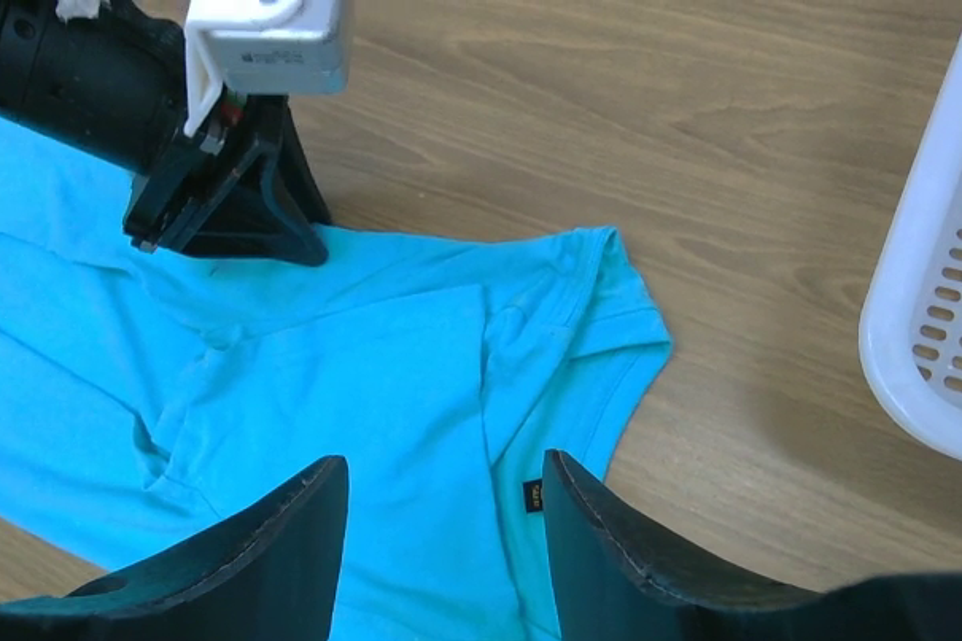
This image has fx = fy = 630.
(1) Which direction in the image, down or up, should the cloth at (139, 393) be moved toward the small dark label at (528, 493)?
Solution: down
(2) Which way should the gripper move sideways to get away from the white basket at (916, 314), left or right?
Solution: left
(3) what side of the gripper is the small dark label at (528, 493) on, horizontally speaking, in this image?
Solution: right
